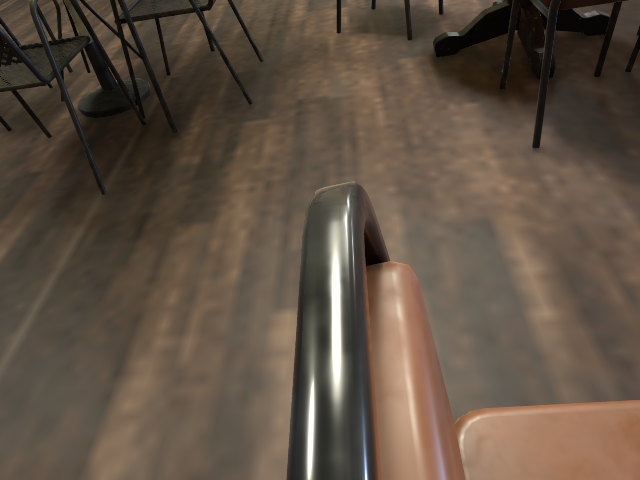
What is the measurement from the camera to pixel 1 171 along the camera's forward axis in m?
2.076

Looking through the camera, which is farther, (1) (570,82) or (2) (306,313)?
(1) (570,82)

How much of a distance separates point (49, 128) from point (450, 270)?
210.8 cm

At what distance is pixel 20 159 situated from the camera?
2.133m

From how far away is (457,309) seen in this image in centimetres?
117.5

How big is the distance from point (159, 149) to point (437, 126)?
45.79 inches

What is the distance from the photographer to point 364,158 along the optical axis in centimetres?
172.2

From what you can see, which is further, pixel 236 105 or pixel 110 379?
pixel 236 105

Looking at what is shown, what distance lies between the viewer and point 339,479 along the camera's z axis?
10.7 centimetres

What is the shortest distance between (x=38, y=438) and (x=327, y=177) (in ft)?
3.710

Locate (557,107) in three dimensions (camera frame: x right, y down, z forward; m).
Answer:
(0.904, -0.504, 1.775)

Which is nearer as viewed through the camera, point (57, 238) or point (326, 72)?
point (57, 238)

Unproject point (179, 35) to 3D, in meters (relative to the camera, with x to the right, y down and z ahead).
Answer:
(-0.928, -1.351, 3.081)

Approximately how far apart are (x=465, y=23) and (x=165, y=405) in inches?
93.81

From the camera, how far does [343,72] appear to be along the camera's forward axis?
7.501 feet

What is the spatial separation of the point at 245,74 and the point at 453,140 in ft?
4.106

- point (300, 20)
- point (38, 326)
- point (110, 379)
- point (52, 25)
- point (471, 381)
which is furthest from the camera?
point (52, 25)

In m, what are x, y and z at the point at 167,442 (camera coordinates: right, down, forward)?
(-0.338, 0.449, 1.035)

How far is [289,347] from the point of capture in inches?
46.00

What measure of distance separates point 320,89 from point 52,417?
5.529ft

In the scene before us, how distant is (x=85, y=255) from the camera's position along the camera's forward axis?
1.556 m

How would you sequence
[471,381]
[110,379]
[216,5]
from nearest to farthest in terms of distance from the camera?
[471,381] → [110,379] → [216,5]

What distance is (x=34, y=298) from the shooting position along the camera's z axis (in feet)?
4.727
